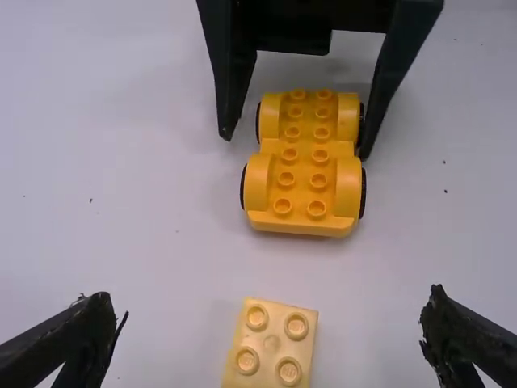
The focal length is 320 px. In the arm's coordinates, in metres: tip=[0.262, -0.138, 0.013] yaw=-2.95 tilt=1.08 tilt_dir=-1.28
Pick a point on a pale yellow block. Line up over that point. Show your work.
Pale yellow block: pixel (271, 343)
Where the gripper would land: (282, 336)
Error right in the image ≈ -0.005 m
Error up in the image ≈ -0.003 m
Image right, in the arm's axes = (cos(yaw), sin(yaw)) = (cos(-2.95), sin(-2.95)) = (-0.982, -0.190)
Image up, in the arm's axes = (-sin(yaw), cos(yaw)) = (0.190, -0.982)
Move = error right × image right + error up × image up = -0.005 × (-0.982, -0.190) + (-0.003) × (0.190, -0.982) = (0.004, 0.004) m
Goal = tip + move = (0.262, -0.138) + (0.004, 0.004) = (0.266, -0.134) m
Distance to move = √(0.004² + 0.004²) = 0.006 m
Lined up to begin with (within 0.02 m)? 0.006 < 0.02, so yes
